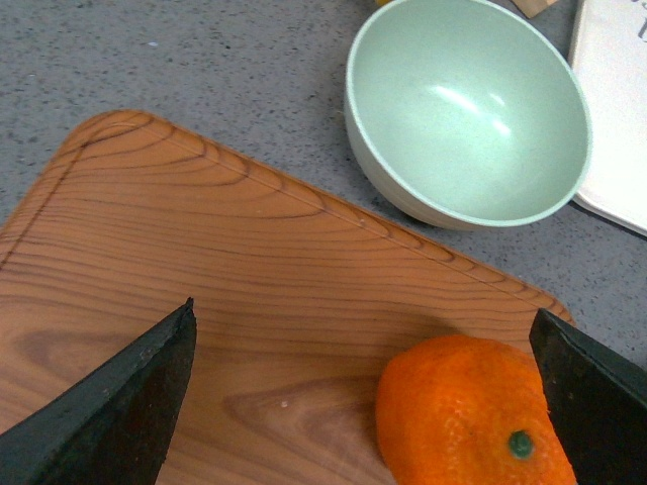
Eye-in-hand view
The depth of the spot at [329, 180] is 24 centimeters.
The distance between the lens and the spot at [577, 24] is 32 centimeters.
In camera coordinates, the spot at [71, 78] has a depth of 22 centimeters.
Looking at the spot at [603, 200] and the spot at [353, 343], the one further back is the spot at [603, 200].
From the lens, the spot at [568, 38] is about 33 centimeters away.
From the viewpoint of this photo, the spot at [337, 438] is 19 centimeters away.
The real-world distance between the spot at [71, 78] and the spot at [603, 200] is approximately 34 centimeters.
